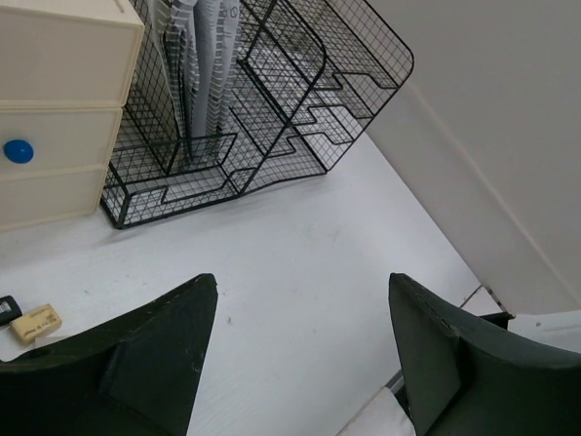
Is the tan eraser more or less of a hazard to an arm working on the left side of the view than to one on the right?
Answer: more
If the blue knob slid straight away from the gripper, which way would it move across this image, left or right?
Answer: left
